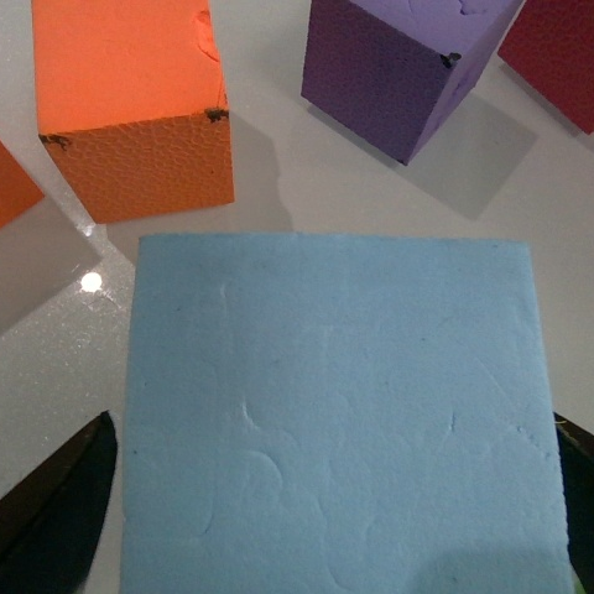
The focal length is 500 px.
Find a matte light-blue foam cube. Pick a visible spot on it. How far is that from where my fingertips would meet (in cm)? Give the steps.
Where the fingertips would meet: pixel (302, 408), depth ≈ 10.2 cm
Matte light-blue foam cube: pixel (334, 420), depth ≈ 6.8 cm
Forward = object depth - fingertip depth = 6.8 - 10.2 = -3.4 cm
Right of the fingertips ≈ 0.1 cm
Down from the fingertips ≈ -0.5 cm
Total distance = √(forward² + right² + down²) = √((-3.4)² + 0.1² + (-0.5)²) = 3.4 cm
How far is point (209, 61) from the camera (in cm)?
15.5
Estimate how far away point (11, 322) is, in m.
0.193
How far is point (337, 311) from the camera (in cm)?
7.2
